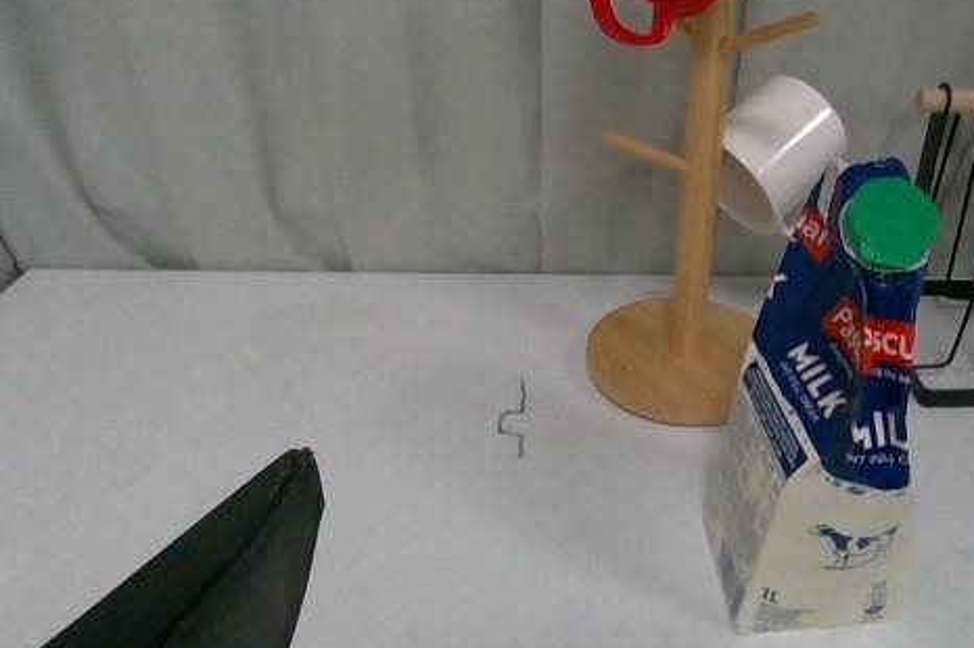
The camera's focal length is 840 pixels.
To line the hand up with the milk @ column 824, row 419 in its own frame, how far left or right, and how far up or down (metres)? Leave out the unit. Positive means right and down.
[0.090, 0.137]

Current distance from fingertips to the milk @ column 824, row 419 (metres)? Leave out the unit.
0.239

